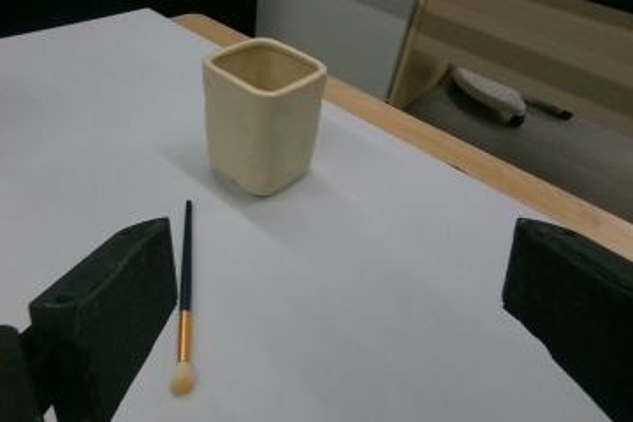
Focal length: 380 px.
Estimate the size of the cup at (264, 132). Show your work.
Actual span: about 13.7 cm
Edges: (264, 37), (264, 196)
Apparent span = 196 - 37 = 159 px
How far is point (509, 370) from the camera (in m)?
0.26
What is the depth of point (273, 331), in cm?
26.0
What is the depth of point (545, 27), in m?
1.16
